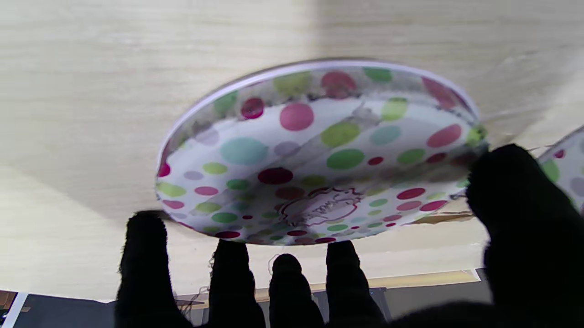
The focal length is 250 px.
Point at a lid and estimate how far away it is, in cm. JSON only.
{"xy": [320, 155], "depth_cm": 6.5}
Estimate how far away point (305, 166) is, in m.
0.069
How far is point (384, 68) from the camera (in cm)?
6.1
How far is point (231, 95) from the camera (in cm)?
6.1
